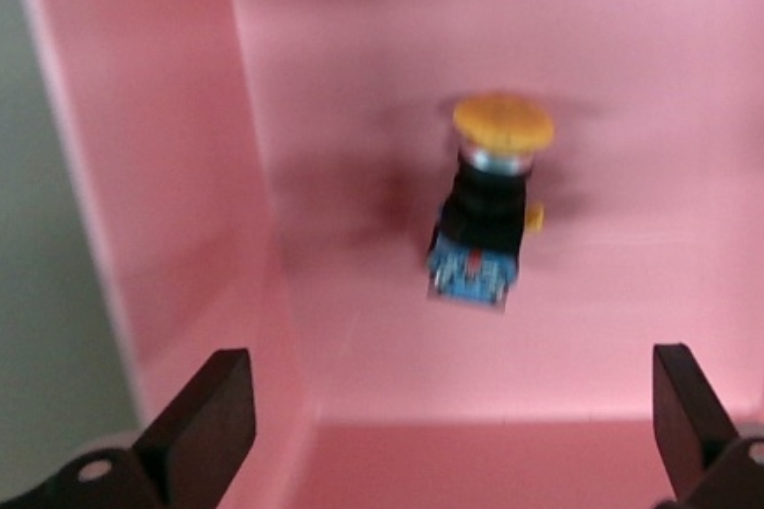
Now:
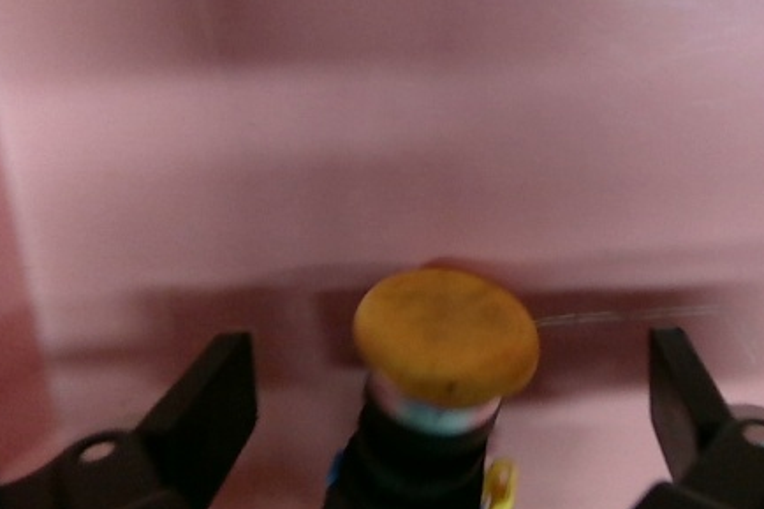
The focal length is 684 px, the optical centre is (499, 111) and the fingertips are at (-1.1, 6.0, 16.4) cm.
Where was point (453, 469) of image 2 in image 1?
[509, 195]
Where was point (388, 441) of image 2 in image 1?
[474, 179]
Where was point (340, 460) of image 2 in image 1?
[443, 206]
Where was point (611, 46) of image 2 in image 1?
out of view
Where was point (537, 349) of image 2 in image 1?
[553, 133]
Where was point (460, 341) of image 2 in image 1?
[511, 129]
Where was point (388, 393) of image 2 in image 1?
[473, 154]
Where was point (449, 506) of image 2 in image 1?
[507, 220]
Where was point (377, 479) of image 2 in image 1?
[468, 206]
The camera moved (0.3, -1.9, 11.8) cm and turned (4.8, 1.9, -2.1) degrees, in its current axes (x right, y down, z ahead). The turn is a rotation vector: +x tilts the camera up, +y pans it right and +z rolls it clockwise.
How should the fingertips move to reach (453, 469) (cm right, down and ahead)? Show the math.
In image 1: (509, 195)
Lens distortion: small
With the camera's turn undone = (509, 195) rotated by (-4.8, -1.9, 2.1) degrees = (482, 254)
Parallax in y = 254 − 469 = -215 px
Pixels from centre = 254 − 111 = 143 px
Depth = (focal length × move down − pixels from centre × move ahead) ÷ parallax = (684 × (-1.9) − 143 × 11.8) ÷ (-215) = (-1299.6 − 1687.4) ÷ (-215) = -2987 ÷ (-215) = 13.9 cm
Right of the camera = (x − centre x) × depth ÷ focal length = (453 − 499) × 13.9 ÷ 684 = -0.9 cm
Down from the camera = (y − centre y) × depth ÷ focal length = (469 − 111) × 13.9 ÷ 684 = 7.3 cm
From the fingertips = (right, down, depth) − fingertips = (-0.9, 7.3, 13.9) − (-1.1, 6.0, 16.4) = (0.2, 1.3, -2.5) cm
Between the fingers? maybe
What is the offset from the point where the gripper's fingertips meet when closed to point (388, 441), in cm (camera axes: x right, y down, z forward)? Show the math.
In image 1: (474, 179)
Lens distortion: small
With the camera's turn undone = (474, 179) rotated by (-4.8, -1.9, 2.1) degrees = (447, 236)
Parallax in y = 236 − 441 = -205 px
Pixels from centre = 236 − 111 = 125 px
Depth = (focal length × move down − pixels from centre × move ahead) ÷ parallax = (684 × (-1.9) − 125 × 11.8) ÷ (-205) = (-1299.6 − 1475) ÷ (-205) = -2774.6 ÷ (-205) = 13.5 cm
Right of the camera = (x − centre x) × depth ÷ focal length = (388 − 499) × 13.5 ÷ 684 = -2.2 cm
Down from the camera = (y − centre y) × depth ÷ focal length = (441 − 111) × 13.5 ÷ 684 = 6.5 cm
From the fingertips = (right, down, depth) − fingertips = (-2.2, 6.5, 13.5) − (-1.1, 6.0, 16.4) = (-1.1, 0.5, -2.9) cm
Between the fingers? maybe
